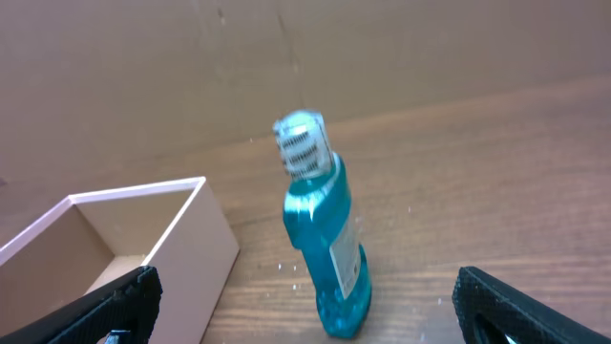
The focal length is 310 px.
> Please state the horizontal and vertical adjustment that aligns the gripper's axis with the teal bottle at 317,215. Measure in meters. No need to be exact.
0.01 m right and 0.03 m down
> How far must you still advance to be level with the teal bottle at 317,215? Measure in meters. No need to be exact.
about 0.08 m
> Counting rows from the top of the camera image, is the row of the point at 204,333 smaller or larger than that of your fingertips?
larger
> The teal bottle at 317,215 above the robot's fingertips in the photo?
yes
